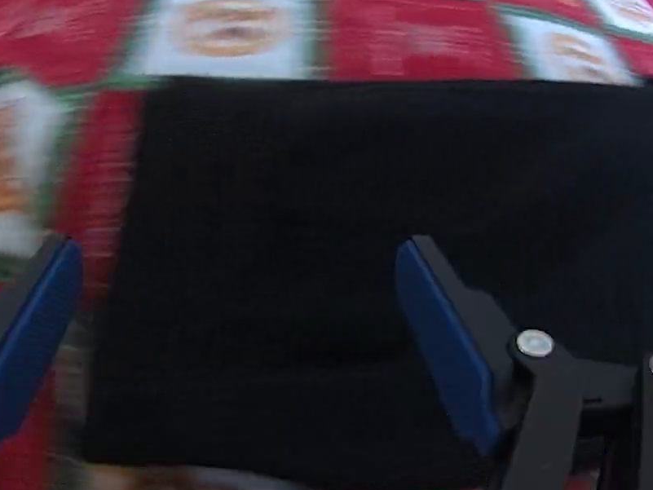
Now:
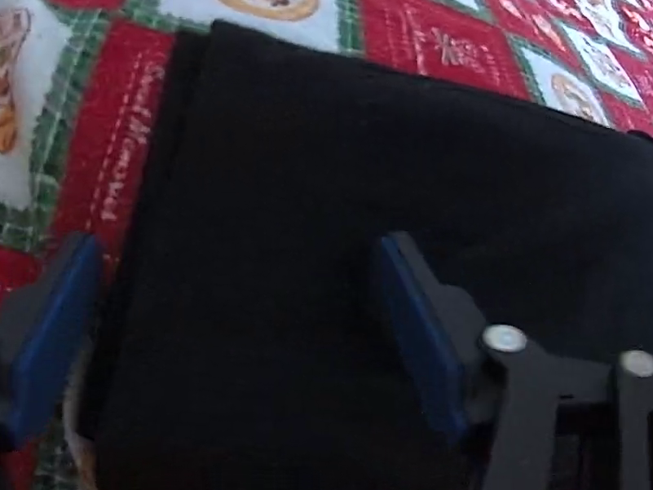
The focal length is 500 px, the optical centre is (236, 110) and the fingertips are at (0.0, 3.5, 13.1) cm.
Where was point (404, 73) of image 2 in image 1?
[370, 81]
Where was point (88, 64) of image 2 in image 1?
[79, 132]
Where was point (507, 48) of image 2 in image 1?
[496, 22]
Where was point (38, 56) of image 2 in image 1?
[39, 134]
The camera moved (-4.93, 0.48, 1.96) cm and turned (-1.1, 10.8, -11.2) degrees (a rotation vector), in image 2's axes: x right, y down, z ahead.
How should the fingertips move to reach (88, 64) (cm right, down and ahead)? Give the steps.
In image 1: (79, 132)
Lens distortion: small
Without the rotation = (79, 132) rotated by (1.1, -10.8, 11.2) degrees = (-32, 81)
Disparity in x = -32 - 88 = -120 px
Pixels from centre = -32 - 236 = -268 px
Depth = (focal length * move right - pixels from centre * move ahead) / disparity = (500 * (-4.93) - (-268) * 1.96) / (-120) = (-2465 - (-525.28)) / (-120) = -1939.72 / (-120) = 16.2 cm
Right of the camera ≈ -5.0 cm
Down from the camera ≈ -1.6 cm
Offset = (right, down, depth) - fingertips = (-5.0, -1.6, 16.2) - (0.0, 3.5, 13.1) = (-5.0, -5.1, 3.1) cm
Would the fingertips close on that exact spot? no
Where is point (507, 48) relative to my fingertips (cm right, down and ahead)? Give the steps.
In image 1: (496, 22)
Lens distortion: noticeable, but triangulation still works here
Without the rotation = (496, 22) rotated by (1.1, -10.8, 11.2) degrees = (398, 59)
Disparity in x = 398 - 507 = -109 px
Pixels from centre = 398 - 236 = 162 px
Depth = (focal length * move right - pixels from centre * move ahead) / disparity = (500 * (-4.93) - 162 * 1.96) / (-109) = (-2465 - 317.52) / (-109) = -2782.52 / (-109) = 25.5 cm
Right of the camera ≈ 15.6 cm
Down from the camera ≈ -3.5 cm
Offset = (right, down, depth) - fingertips = (15.6, -3.5, 25.5) - (0.0, 3.5, 13.1) = (15.6, -7.0, 12.4) cm
Would the fingertips close on that exact spot? no
